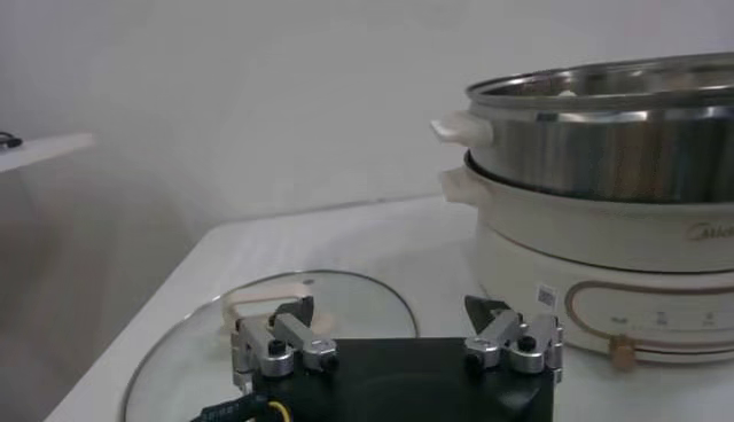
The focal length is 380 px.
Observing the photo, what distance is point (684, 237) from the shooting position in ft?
0.837

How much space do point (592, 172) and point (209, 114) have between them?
2.025ft

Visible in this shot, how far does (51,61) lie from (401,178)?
0.635m

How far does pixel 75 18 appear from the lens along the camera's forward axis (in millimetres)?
612

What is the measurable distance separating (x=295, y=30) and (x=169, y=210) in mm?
416

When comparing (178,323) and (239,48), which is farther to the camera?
(239,48)

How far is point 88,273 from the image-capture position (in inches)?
31.01

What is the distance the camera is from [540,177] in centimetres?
29.3

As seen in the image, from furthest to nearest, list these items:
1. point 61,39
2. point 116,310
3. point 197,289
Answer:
point 116,310 > point 61,39 > point 197,289

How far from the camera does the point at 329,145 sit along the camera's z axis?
69.4 cm

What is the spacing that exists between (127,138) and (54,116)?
0.127 metres

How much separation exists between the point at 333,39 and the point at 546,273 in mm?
509

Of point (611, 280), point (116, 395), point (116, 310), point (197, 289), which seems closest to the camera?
point (611, 280)

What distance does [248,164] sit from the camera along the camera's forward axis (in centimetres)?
70.6

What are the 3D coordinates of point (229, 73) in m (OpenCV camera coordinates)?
(-0.236, -0.246, 0.647)

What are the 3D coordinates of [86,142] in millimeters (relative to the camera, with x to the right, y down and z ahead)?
(-413, -110, 552)

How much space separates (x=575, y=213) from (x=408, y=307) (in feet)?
0.645

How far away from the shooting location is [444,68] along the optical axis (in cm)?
64.8

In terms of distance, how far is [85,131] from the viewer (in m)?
0.678

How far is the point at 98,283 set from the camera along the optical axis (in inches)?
31.41

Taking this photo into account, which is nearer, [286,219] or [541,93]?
[541,93]

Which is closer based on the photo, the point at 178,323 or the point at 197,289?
the point at 178,323

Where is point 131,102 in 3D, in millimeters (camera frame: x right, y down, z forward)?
(-416, -202, 661)
